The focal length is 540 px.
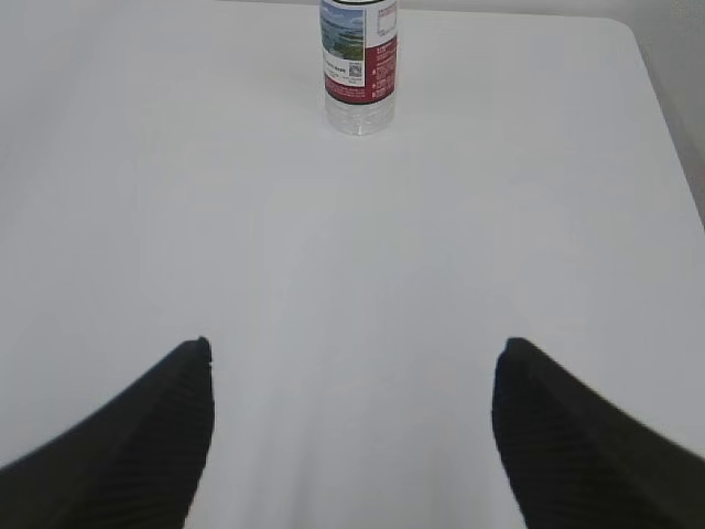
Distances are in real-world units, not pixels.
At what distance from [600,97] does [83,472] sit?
54.7 cm

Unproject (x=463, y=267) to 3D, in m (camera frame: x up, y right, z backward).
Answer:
(-0.017, 0.079, -0.397)

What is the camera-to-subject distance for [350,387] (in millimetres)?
342

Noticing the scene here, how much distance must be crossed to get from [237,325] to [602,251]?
27.1cm

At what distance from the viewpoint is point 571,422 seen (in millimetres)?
84

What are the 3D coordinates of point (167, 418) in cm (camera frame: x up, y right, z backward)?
(-2.9, -3.2, -9.2)

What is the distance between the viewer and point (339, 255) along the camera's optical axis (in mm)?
405

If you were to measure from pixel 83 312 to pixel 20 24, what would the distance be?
1.336 ft

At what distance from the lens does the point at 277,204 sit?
0.44m

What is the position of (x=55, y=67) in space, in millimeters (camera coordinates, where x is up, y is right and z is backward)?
(178, -302, -550)

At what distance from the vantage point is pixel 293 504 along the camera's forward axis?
30.2 centimetres

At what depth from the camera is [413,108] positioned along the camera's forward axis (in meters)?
0.51

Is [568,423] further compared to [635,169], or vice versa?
[635,169]

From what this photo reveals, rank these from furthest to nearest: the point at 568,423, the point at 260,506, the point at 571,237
the point at 571,237, the point at 260,506, the point at 568,423

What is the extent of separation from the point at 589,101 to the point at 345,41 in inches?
9.70

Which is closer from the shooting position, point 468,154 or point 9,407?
point 9,407

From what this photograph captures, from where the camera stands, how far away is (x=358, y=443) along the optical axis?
1.053 feet

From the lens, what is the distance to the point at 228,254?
40.6 cm

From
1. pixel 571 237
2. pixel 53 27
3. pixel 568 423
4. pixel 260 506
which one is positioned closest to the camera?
pixel 568 423

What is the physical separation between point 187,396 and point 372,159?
1.260 ft

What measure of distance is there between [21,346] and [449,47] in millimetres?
469

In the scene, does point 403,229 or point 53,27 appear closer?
point 403,229

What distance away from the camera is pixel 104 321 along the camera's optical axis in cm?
37.3
